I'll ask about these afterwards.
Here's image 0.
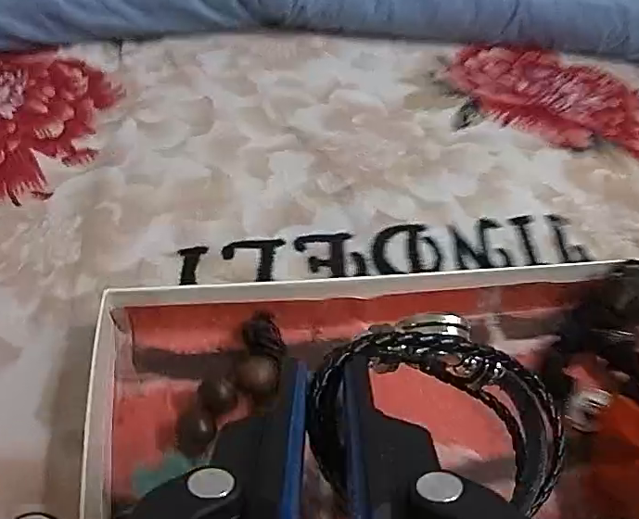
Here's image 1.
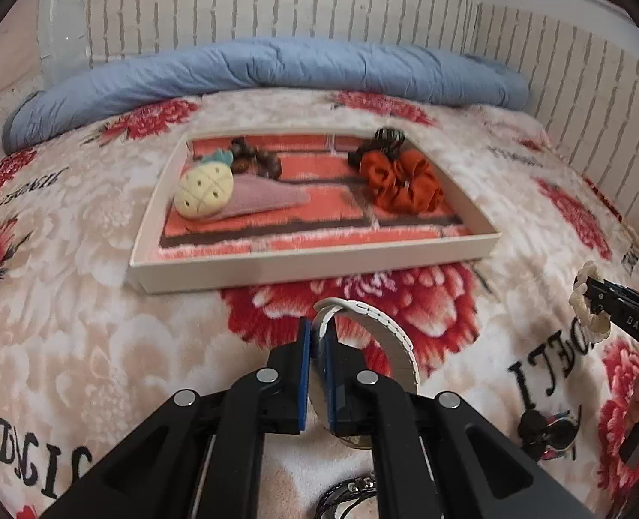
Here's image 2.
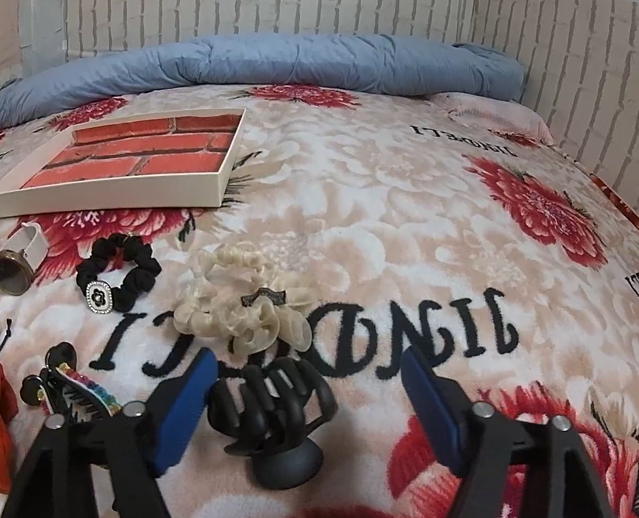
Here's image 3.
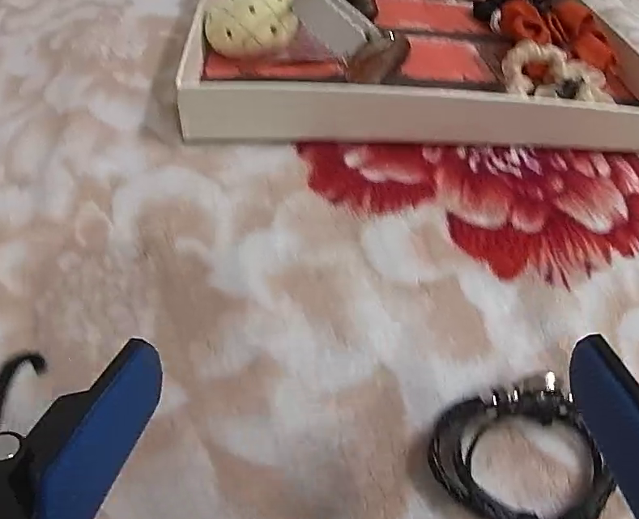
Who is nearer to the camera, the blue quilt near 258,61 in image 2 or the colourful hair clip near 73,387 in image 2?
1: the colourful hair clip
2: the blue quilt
1: the colourful hair clip
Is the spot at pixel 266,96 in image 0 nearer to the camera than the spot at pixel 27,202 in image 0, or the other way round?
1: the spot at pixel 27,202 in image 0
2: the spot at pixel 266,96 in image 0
1: the spot at pixel 27,202 in image 0
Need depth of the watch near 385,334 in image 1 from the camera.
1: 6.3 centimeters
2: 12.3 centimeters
2: 12.3 centimeters
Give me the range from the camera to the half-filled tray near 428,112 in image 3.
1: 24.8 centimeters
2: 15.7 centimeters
1: 24.8 centimeters
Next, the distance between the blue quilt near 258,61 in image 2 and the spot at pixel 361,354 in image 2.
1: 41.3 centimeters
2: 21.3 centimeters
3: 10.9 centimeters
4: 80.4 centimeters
4: 80.4 centimeters
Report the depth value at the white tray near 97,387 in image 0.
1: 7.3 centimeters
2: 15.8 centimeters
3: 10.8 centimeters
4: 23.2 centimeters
4: 23.2 centimeters
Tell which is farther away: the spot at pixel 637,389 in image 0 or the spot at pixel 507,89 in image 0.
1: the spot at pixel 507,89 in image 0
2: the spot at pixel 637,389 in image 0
1: the spot at pixel 507,89 in image 0
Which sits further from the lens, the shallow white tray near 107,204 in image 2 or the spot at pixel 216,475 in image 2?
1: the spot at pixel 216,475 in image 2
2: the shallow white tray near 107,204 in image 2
2: the shallow white tray near 107,204 in image 2
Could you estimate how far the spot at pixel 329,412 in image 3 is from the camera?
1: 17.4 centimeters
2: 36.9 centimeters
1: 17.4 centimeters
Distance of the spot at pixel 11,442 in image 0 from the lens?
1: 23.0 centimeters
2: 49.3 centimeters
1: 23.0 centimeters
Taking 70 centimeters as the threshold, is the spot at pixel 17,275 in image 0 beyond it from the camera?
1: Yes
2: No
2: No
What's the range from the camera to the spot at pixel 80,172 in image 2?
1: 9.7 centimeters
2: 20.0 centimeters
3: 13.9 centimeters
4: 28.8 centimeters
4: 28.8 centimeters
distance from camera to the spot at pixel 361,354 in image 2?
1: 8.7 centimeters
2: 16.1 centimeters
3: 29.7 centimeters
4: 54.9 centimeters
2: 16.1 centimeters
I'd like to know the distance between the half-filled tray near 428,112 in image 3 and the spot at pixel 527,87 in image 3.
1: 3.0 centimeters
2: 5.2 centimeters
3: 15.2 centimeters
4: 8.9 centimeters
4: 8.9 centimeters
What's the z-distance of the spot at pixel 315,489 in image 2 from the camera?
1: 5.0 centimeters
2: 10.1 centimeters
2: 10.1 centimeters
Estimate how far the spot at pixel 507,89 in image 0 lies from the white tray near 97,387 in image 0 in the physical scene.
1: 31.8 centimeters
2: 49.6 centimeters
2: 49.6 centimeters
